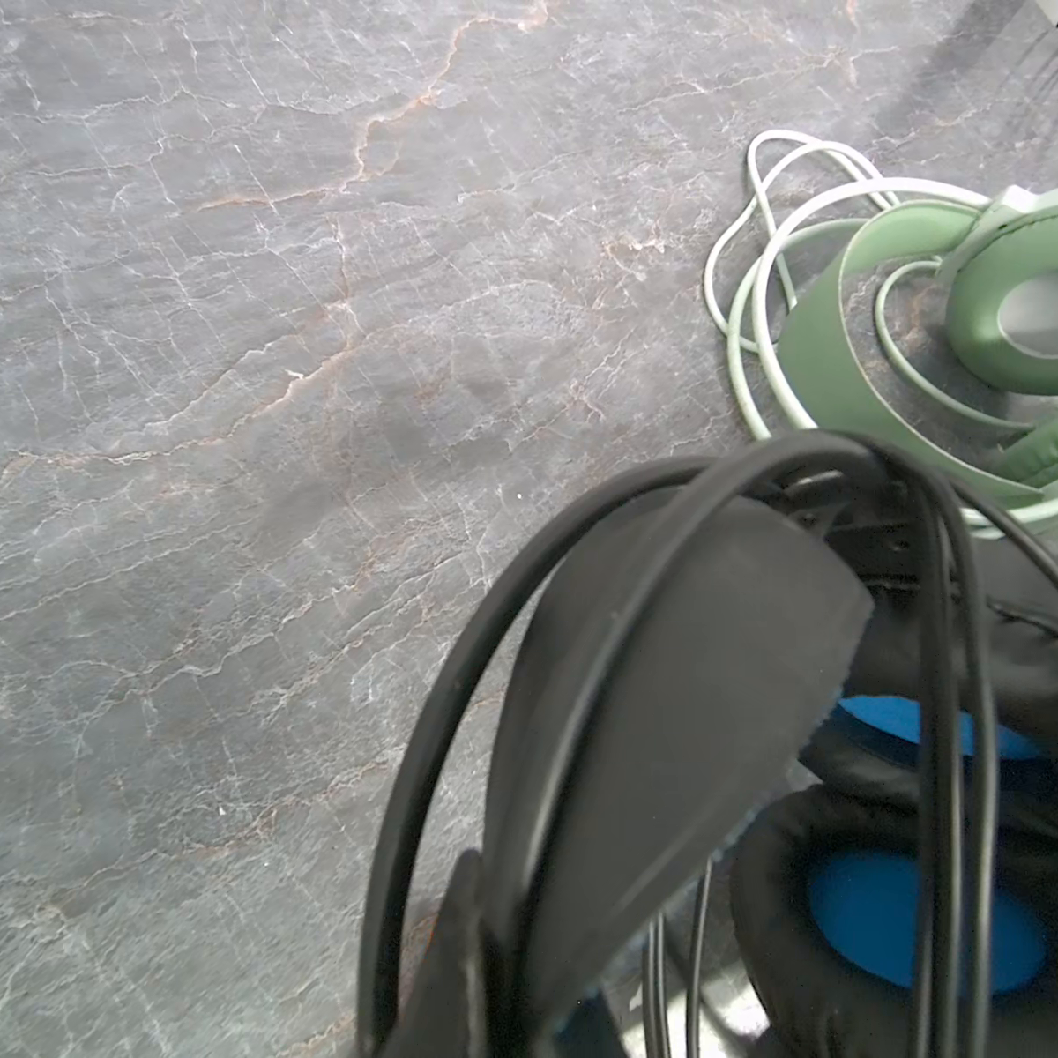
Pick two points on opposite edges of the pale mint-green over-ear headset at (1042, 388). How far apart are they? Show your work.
Physical span ≈ 16.0 cm
Edge pixels: (1031, 193), (1052, 536)
Apparent span = √((1052 − 1031)² + (536 − 193)²) = 344 px
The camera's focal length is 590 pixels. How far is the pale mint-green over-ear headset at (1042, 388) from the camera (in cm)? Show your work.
Depth = focal length × physical span / apparent span = 590 × 16.0 / 344 = 27.4 cm
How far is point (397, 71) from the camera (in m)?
0.33
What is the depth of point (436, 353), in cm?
27.1
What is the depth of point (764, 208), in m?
0.34
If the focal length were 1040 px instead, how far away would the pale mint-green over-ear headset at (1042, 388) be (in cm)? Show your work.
Depth = focal length × physical span / apparent span = 1040 × 16.0 / 344 = 48.4 cm
